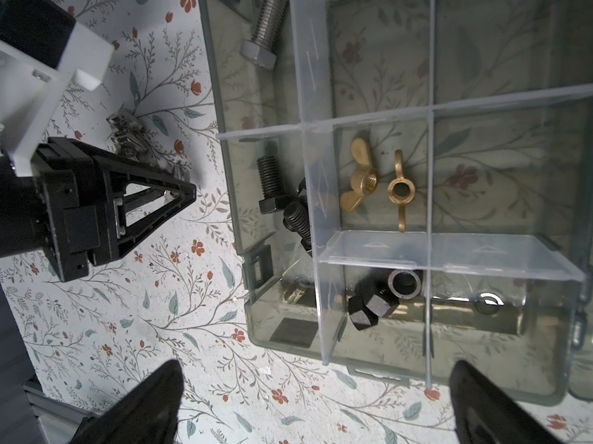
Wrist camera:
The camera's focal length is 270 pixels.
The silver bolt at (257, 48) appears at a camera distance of one hundred seventy-seven millimetres.
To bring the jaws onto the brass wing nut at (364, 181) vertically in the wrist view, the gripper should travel twenty-nine millimetres up.
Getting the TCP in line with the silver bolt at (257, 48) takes thirty-seven millimetres left and one hundred three millimetres up.
